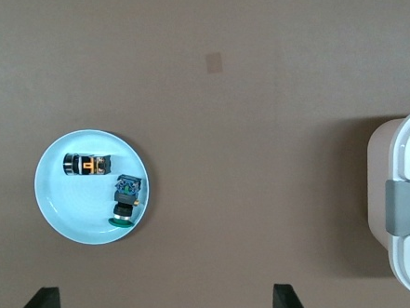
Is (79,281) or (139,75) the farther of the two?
(79,281)

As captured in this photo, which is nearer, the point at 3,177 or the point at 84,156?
the point at 84,156

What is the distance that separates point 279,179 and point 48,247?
15.68 inches

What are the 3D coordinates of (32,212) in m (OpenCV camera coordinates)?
(-0.288, 0.098, 0.589)

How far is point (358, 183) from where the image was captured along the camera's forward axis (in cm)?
57.0

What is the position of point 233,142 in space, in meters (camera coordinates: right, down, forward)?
(0.045, -0.019, 0.569)

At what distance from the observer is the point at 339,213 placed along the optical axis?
1.887 feet

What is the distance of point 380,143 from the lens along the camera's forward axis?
0.488 metres

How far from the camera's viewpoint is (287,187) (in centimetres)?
57.3

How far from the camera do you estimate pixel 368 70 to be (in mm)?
552

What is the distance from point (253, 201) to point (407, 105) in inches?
10.80

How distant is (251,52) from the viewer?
1.817 ft

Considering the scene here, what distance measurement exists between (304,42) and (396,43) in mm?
136

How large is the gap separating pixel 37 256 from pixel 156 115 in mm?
315

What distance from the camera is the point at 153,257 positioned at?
591 millimetres

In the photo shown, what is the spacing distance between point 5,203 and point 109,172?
0.192 m

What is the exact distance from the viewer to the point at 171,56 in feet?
1.829

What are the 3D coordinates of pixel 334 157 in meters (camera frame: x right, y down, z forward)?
(0.200, 0.006, 0.567)

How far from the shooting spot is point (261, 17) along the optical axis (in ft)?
1.799

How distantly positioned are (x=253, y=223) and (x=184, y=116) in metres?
0.204

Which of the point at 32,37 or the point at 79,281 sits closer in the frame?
the point at 32,37
